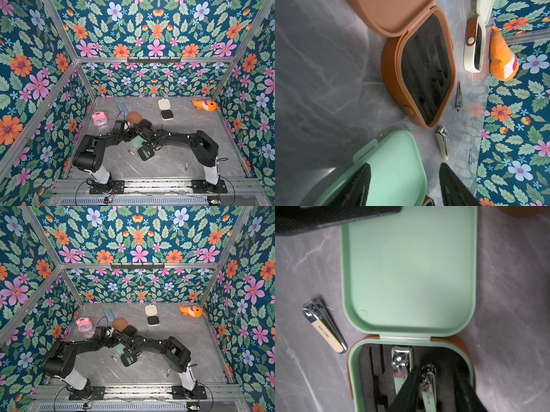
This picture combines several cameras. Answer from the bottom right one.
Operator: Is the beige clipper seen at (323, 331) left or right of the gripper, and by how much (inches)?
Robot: 4.2 inches left
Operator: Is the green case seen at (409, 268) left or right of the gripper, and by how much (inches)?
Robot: 0.7 inches left
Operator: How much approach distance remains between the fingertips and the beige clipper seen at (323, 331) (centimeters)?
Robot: About 2.9 centimeters
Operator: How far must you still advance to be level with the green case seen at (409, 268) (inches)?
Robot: About 1.4 inches
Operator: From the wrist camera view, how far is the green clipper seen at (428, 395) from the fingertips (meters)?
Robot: About 0.025 meters
